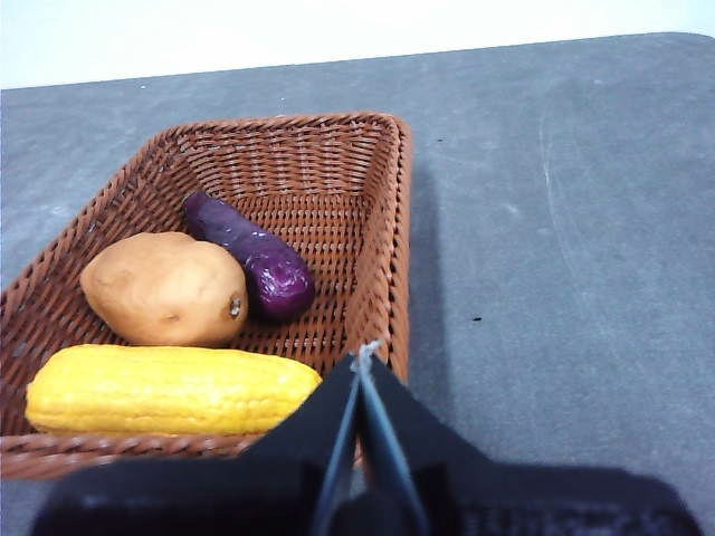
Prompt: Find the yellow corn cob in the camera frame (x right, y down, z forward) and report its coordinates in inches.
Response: (-4.4, 1.9, 8.1)

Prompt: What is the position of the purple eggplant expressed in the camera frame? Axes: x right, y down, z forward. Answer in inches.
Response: (-1.7, 0.4, 10.1)

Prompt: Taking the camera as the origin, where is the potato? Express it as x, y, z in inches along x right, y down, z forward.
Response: (-3.6, 0.4, 8.9)

